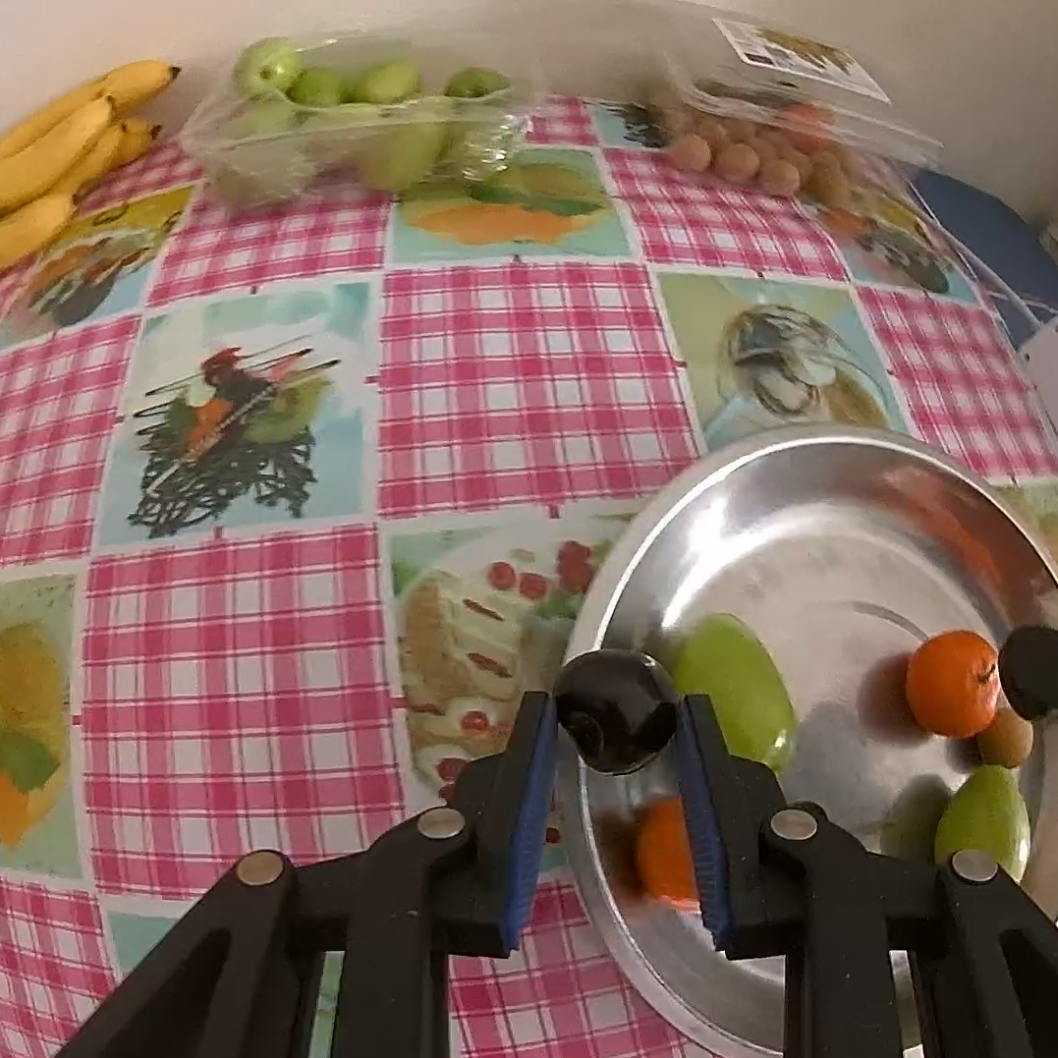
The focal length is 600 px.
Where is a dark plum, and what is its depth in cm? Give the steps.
Position in the image: (616, 712)
Opposite edges: (583, 654), (652, 758)
Apparent size = sqrt((652 - 583)^2 + (758 - 654)^2) = 125 px
Physical size: about 2.6 cm
Depth = focal length * physical size / apparent size = 600 * 2.6 / 125 = 12.5 cm
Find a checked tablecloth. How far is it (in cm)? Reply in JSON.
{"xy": [501, 368], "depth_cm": 22.8}
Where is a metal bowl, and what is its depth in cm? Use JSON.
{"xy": [796, 486], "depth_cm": 21.4}
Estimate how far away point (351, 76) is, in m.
0.254
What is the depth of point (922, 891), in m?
0.065
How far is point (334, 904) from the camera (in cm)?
6.6
